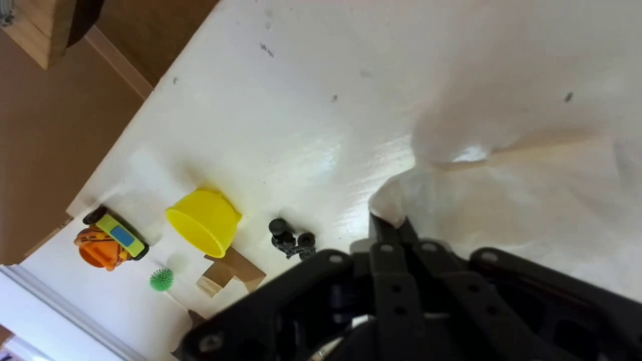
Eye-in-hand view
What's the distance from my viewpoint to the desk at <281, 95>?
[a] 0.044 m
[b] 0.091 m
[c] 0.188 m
c
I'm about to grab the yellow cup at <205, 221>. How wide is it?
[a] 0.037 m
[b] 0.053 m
b
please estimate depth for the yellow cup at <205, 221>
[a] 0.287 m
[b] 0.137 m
a
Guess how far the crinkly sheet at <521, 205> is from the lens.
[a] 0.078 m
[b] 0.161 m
b
